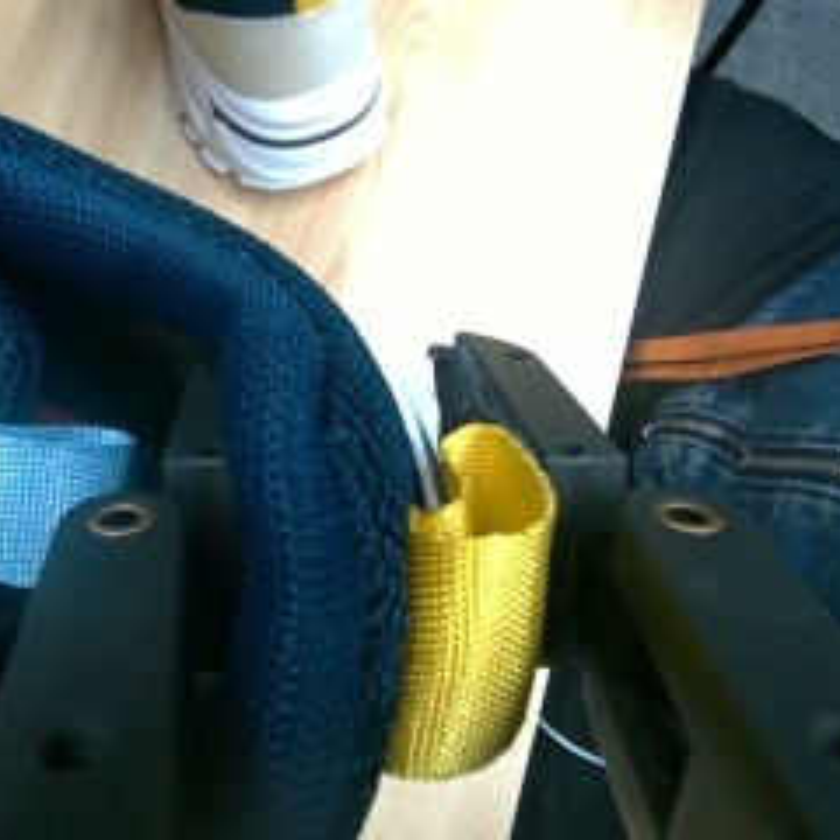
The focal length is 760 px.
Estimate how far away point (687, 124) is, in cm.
45.5
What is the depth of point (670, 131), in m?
0.325
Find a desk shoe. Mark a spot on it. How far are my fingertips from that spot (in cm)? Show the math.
Where the fingertips would meet: at (345, 387), depth ≈ 10.8 cm
Desk shoe: at (278, 68), depth ≈ 25.7 cm
Ahead = object depth - fingertip depth = 25.7 - 10.8 = 14.9 cm
Right of the fingertips ≈ -1.6 cm
Down from the fingertips ≈ -11.5 cm
Straight-line distance = √(ahead² + right² + down²) = √(14.9² + (-1.6)² + (-11.5)²) = 18.9 cm
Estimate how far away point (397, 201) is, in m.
0.309
